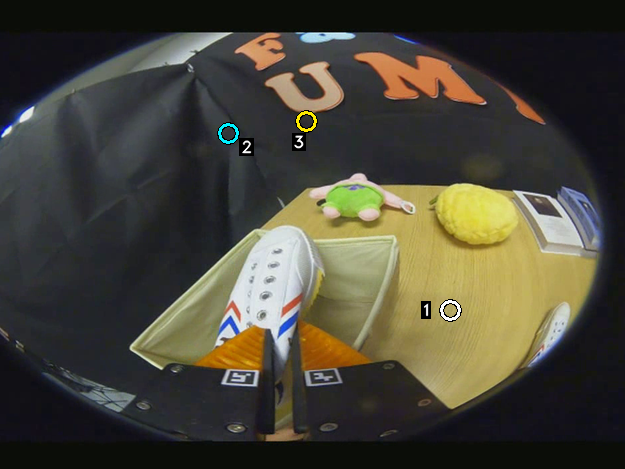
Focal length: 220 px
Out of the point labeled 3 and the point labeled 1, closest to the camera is the point labeled 1.
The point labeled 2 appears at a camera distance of 82 cm.
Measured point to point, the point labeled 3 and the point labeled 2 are 37 cm apart.
